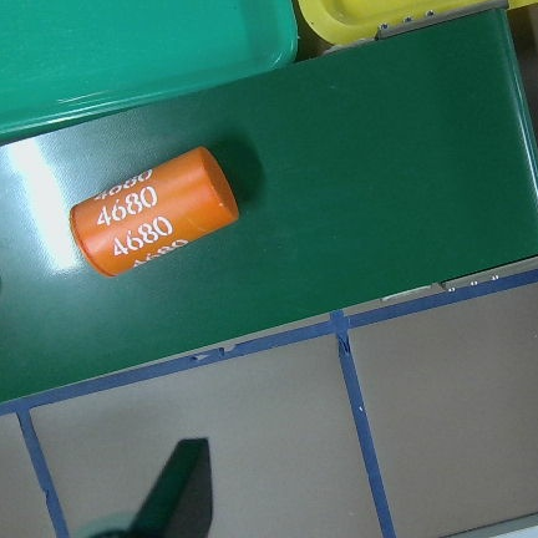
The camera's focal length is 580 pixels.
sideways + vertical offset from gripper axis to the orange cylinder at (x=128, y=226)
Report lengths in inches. Move 5.1 inches to the left and 1.8 inches up.
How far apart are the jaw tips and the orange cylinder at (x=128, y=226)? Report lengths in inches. roughly 8.5 inches
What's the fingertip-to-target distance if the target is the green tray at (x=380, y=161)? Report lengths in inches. The gap is 8.4 inches.
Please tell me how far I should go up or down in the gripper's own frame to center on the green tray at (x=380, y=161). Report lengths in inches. The up/down move of the end effector in its own frame that lines it up with the green tray at (x=380, y=161) is 3.3 inches up.
